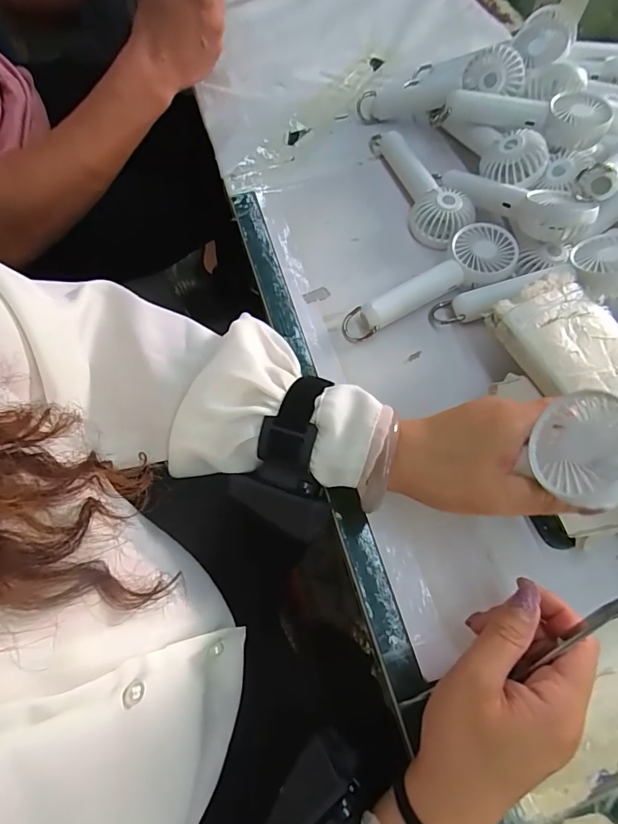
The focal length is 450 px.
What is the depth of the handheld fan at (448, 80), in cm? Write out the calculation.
Endpoints: (357, 109), (523, 60)
True size ≈ 18.1 cm
Size in pixels = √((523 - 357)² + (109 - 60)²) = 173 px
Depth = focal length · true size / size in pixels = 450 · 18.1 / 173 = 47.1 cm
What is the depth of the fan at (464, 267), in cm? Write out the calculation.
Endpoints: (343, 321), (518, 245)
True size ≈ 16.4 cm
Size in pixels = √((518 - 343)² + (321 - 245)²) = 191 px
Depth = focal length · true size / size in pixels = 450 · 16.4 / 191 = 38.6 cm
